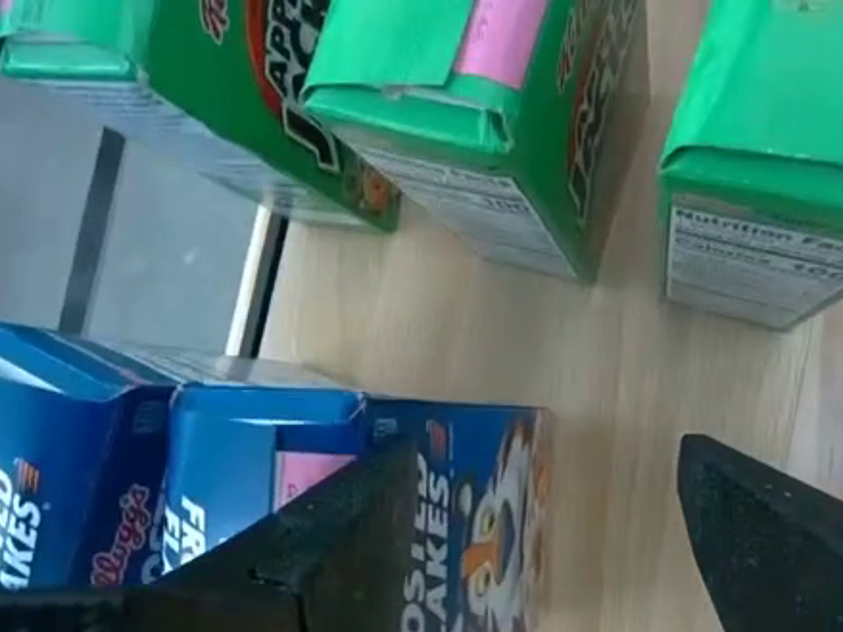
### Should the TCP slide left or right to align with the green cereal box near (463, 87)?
Left.

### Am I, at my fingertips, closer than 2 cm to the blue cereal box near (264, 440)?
No.

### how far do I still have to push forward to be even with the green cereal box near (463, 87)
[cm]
1.2 cm.

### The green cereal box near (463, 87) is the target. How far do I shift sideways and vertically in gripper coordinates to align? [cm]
1.5 cm left; 6.1 cm up.

